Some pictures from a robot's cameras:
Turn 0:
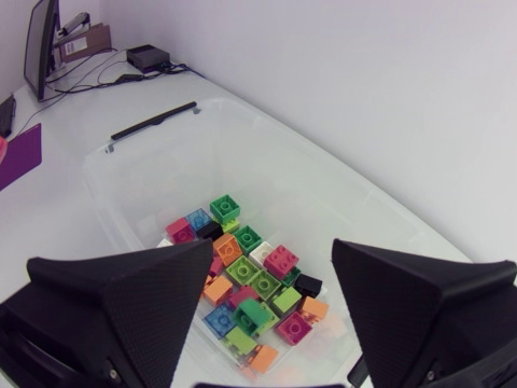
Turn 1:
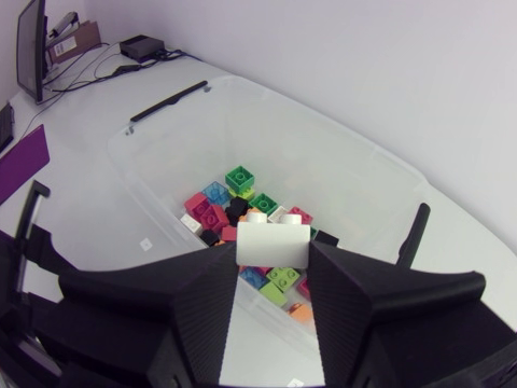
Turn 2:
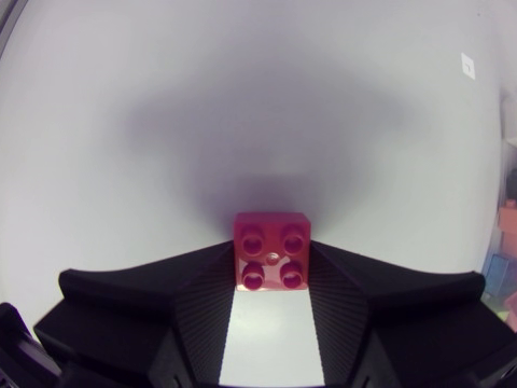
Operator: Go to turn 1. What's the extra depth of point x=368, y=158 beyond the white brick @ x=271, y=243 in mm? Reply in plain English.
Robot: Subtracting the depth of the white brick @ x=271, y=243 from that of point x=368, y=158 gives 126 mm.
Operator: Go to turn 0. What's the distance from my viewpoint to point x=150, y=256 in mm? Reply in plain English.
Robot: The distance from the camera to point x=150, y=256 comes out to 72 mm.
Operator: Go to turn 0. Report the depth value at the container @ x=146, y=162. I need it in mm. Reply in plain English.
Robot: The camera is separated from the container @ x=146, y=162 by 252 mm.
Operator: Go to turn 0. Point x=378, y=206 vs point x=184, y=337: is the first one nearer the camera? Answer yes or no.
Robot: No.
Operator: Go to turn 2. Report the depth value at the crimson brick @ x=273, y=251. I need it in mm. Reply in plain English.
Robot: The distance from the camera to the crimson brick @ x=273, y=251 comes out to 99 mm.
